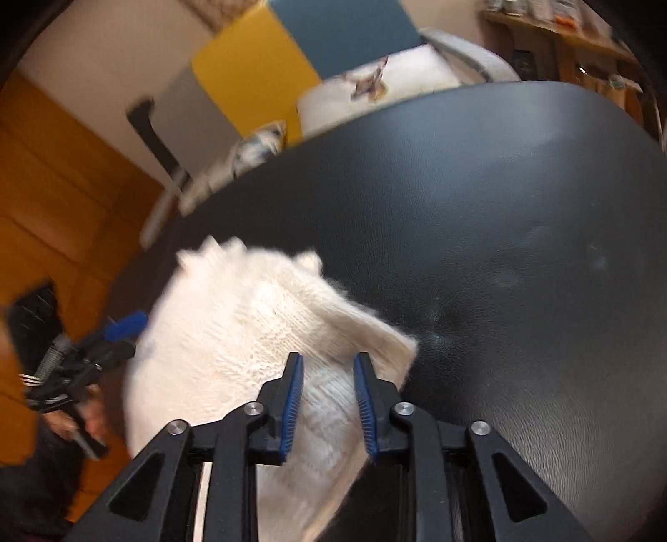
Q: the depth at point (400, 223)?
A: 7.6 in or so.
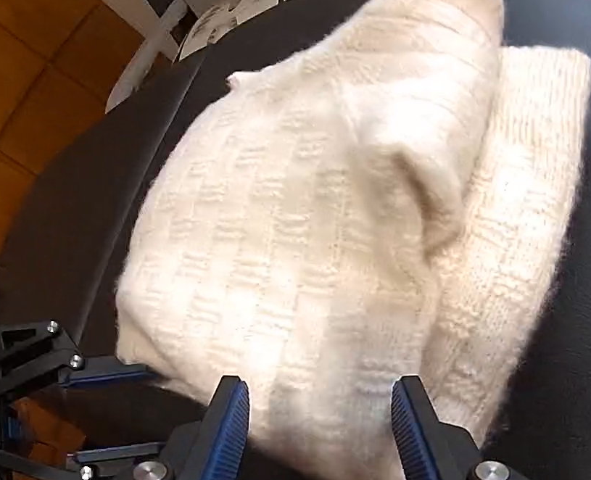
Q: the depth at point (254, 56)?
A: 19.9 in or so.
